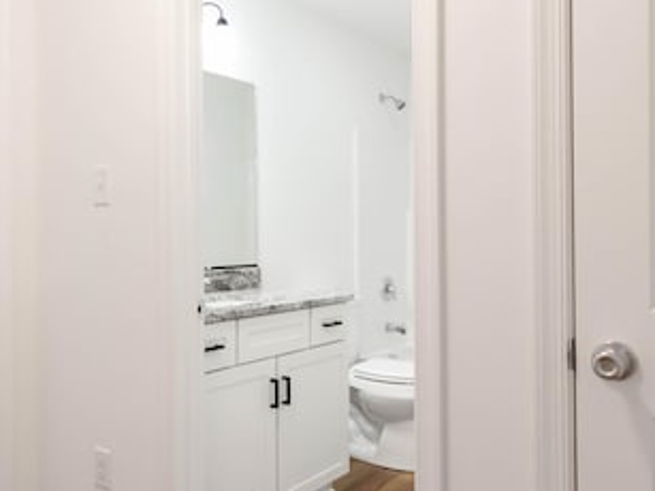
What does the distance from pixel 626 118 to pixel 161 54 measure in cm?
118

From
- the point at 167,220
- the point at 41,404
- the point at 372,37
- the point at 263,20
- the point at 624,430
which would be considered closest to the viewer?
the point at 624,430

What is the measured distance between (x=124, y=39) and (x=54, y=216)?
65cm

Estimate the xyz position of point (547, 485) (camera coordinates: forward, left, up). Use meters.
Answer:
(1.21, -0.39, -0.44)

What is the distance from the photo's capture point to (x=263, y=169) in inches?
129

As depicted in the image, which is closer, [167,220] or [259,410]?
[167,220]

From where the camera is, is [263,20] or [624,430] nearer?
[624,430]

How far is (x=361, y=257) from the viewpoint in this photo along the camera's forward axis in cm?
408

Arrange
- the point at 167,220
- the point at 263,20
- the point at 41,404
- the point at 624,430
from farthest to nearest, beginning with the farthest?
the point at 263,20, the point at 41,404, the point at 167,220, the point at 624,430

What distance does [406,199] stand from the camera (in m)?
4.78

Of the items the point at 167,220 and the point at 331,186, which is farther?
the point at 331,186

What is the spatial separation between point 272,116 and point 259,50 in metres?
0.35

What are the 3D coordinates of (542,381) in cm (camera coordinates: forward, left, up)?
(121, -38, -25)

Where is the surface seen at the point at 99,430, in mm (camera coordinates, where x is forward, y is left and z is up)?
(1884, 725, -583)

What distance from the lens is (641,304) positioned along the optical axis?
1.17 metres

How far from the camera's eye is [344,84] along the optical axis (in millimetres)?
4041

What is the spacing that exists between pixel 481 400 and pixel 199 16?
129cm

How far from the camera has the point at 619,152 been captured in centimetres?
118

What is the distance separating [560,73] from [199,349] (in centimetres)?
117

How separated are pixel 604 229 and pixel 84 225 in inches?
58.1

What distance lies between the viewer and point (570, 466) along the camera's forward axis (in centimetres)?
121

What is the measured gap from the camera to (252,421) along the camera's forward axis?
2.30 meters

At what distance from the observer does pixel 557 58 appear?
47.5 inches
